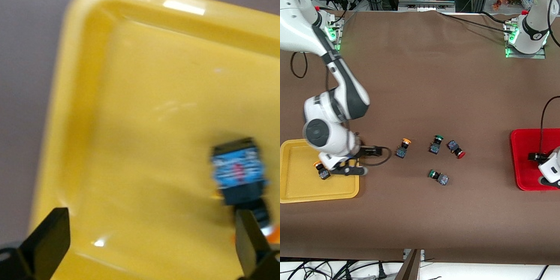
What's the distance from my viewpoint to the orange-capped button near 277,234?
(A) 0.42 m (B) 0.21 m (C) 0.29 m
(B)
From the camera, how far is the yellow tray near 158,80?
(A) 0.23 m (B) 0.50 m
(A)
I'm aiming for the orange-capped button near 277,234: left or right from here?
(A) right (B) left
(A)
